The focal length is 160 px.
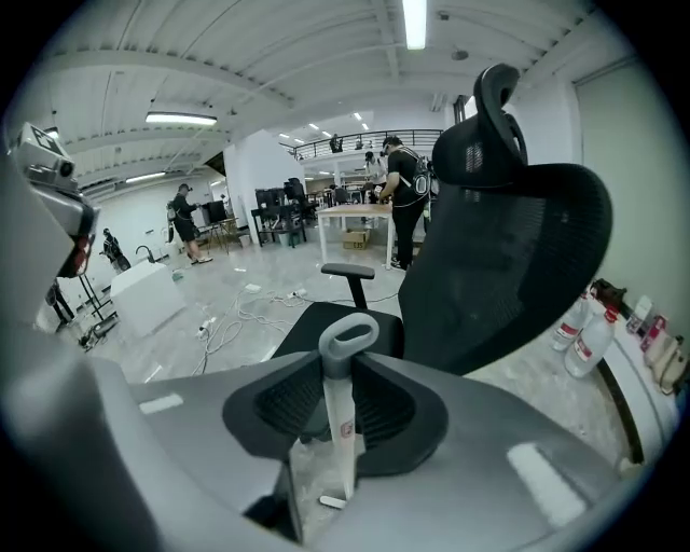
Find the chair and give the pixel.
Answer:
(508, 270)

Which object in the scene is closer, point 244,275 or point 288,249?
point 244,275

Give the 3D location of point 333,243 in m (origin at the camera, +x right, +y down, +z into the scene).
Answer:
(-0.146, -0.598, 3.193)

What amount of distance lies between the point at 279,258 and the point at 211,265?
1.515 metres

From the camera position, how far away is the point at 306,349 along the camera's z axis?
0.592m

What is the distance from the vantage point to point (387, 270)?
2061mm

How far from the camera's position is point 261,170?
3753 millimetres

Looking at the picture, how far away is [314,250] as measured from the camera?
2.945 meters

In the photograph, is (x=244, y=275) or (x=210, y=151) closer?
(x=244, y=275)

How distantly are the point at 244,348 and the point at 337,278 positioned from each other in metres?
1.247

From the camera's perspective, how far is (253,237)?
3.847m

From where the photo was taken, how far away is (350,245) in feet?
9.312

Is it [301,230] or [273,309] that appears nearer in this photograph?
[273,309]

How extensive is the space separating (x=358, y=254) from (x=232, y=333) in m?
2.007

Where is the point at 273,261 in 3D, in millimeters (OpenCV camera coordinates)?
(-1157, -198, 2647)

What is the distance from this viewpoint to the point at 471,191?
23.9cm

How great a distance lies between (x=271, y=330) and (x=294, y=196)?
9.871ft

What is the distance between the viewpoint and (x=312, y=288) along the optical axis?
1821 millimetres
